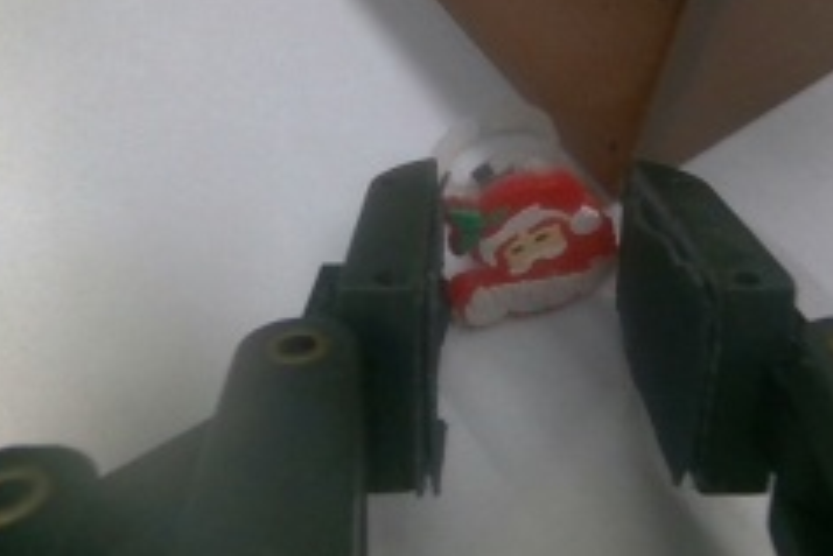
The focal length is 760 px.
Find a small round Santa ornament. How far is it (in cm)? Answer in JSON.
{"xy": [530, 225], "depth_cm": 8.5}
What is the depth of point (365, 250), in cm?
7.5
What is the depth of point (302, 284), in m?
0.11
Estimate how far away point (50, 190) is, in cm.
12.2
